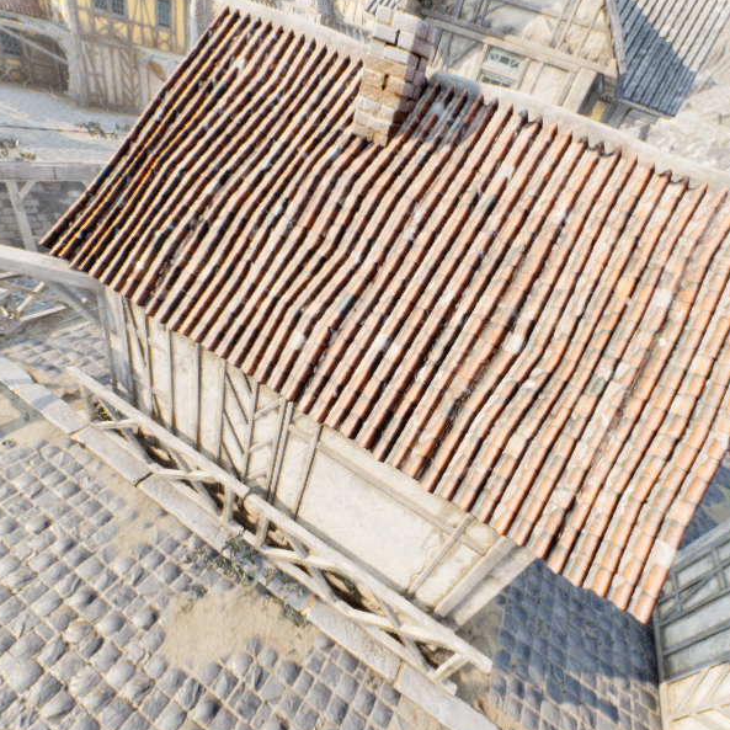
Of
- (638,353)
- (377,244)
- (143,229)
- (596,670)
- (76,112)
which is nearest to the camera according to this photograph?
(638,353)

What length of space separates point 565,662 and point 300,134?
8.23 meters

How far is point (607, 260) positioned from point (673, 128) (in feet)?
180

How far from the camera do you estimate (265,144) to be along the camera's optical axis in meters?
5.00

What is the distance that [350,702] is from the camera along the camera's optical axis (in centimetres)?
471

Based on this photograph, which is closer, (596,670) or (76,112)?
(596,670)

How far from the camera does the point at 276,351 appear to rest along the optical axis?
4.29 meters

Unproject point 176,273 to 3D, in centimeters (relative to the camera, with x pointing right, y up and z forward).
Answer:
(-224, 109, 478)

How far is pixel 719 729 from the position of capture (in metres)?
4.63

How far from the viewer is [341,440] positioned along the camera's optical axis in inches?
169

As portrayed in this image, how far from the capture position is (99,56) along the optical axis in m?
20.1

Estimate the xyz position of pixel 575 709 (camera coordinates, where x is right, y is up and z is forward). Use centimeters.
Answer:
(287, -470, 525)

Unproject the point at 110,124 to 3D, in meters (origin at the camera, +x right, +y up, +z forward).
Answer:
(-12.30, 11.61, 19.50)

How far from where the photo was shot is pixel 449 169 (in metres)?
4.53

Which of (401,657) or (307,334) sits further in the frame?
(401,657)

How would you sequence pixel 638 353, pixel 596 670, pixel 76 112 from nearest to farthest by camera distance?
pixel 638 353 < pixel 596 670 < pixel 76 112

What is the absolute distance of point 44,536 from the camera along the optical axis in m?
5.27

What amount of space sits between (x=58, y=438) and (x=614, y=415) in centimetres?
774

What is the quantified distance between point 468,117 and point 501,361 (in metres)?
2.95

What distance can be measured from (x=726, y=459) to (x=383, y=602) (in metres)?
12.0

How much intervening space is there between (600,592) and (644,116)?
18.0m

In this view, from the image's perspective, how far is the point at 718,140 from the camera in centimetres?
3852

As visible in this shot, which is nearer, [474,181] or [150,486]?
[474,181]
